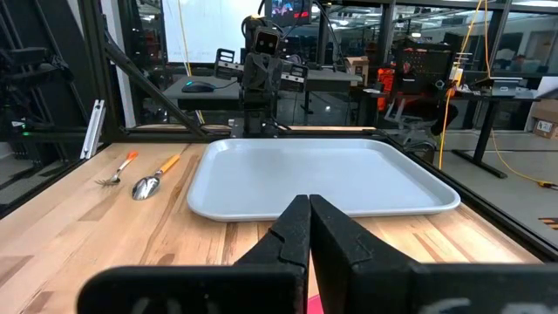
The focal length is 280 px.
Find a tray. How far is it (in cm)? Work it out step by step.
Position in the image: (256, 171)
Edges: (193, 181), (431, 174)
Size in the image = √((431 − 193)² + (181 − 174)²) = 238 px
Actual size ≈ 45.1 cm
Depth = focal length × actual size ÷ size in the image = 280 × 45.1 ÷ 238 = 53.1 cm
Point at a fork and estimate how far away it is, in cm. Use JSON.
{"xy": [113, 181], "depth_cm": 51.7}
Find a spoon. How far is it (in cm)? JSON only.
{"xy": [146, 187], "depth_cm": 48.7}
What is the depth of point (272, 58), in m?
0.576
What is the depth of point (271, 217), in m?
0.393
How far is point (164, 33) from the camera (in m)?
2.903
